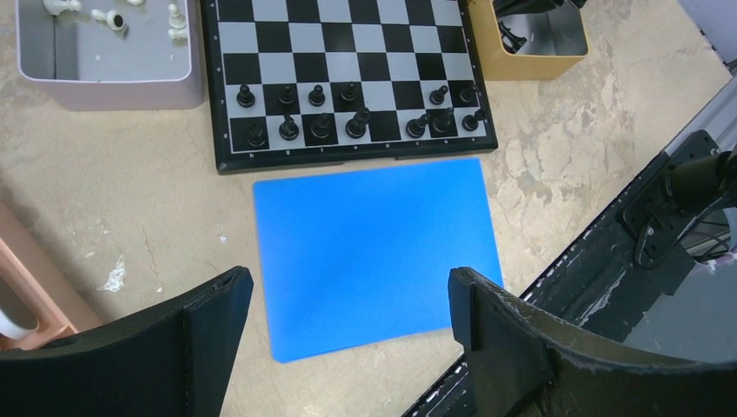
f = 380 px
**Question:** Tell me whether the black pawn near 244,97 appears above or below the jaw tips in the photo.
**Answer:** above

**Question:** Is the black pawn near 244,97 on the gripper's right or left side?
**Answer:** left

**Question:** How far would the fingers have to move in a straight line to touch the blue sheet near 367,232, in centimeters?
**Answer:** 20.4 centimeters

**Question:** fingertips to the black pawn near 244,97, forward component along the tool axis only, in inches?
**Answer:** 8.5 inches

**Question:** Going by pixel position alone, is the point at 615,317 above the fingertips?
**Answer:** no

